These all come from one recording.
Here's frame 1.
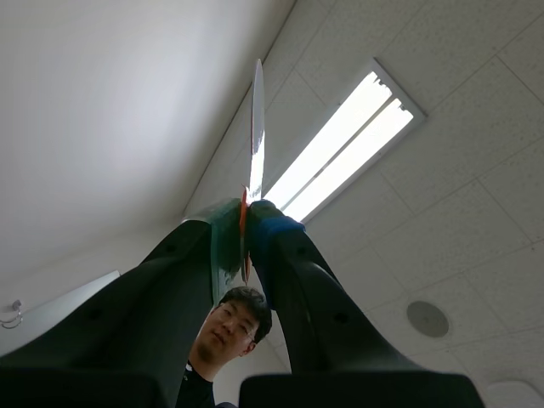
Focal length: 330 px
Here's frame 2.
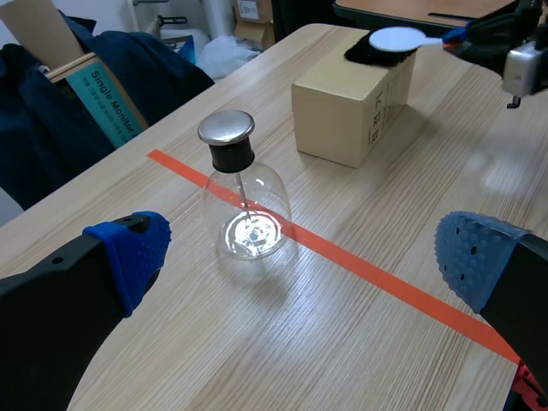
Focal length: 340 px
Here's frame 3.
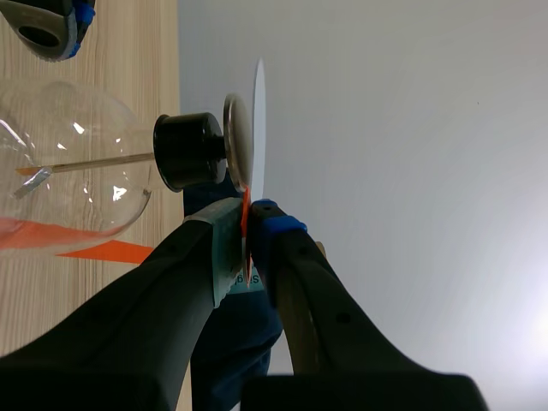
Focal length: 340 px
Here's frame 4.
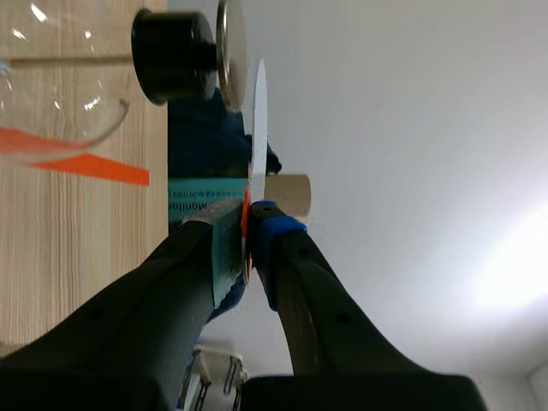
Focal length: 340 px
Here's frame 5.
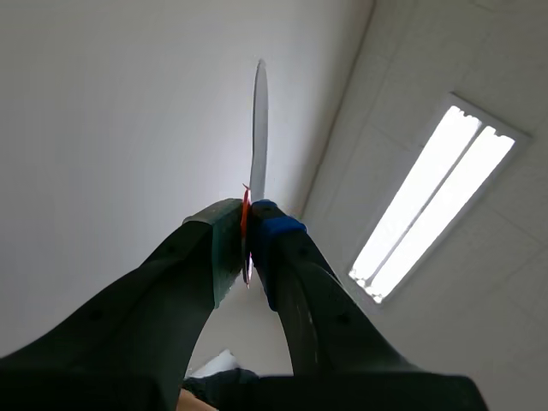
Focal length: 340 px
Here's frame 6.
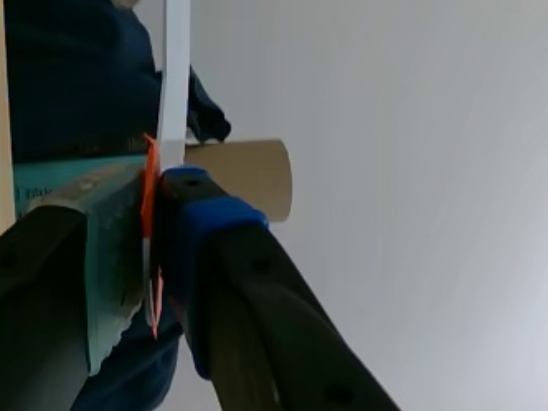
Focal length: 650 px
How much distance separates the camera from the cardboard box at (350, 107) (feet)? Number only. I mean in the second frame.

1.3

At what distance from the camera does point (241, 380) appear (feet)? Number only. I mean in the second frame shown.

1.0

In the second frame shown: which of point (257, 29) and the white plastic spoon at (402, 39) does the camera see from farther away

point (257, 29)

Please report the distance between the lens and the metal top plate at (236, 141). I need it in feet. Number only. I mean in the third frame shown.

0.5

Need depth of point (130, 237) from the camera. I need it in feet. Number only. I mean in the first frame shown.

7.9

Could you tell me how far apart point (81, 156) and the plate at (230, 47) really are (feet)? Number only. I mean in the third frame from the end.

0.7

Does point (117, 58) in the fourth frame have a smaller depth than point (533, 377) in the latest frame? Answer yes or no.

Yes.

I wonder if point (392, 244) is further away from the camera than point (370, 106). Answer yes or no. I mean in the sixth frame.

Yes.

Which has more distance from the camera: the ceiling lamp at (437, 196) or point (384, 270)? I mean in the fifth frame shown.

point (384, 270)

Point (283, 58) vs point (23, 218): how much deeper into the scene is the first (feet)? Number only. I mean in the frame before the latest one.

0.7

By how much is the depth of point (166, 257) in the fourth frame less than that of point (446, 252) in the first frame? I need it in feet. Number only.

3.9

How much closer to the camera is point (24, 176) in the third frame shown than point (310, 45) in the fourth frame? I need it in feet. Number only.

2.0

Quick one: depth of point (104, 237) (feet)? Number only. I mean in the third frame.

0.9

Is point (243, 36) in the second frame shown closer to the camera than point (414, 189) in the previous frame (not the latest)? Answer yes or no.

No.

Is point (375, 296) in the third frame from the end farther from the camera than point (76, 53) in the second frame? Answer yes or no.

Yes.

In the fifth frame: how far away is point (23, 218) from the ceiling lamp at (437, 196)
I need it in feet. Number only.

4.8

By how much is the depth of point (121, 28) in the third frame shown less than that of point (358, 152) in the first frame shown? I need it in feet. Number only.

3.3

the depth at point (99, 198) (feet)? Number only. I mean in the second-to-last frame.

3.6

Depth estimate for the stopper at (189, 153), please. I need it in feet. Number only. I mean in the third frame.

0.5

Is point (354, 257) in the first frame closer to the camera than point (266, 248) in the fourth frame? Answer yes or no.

No.

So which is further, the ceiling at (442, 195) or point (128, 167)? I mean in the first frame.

point (128, 167)

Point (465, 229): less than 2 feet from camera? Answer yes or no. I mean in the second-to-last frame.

No.

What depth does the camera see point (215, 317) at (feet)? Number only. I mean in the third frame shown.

1.7

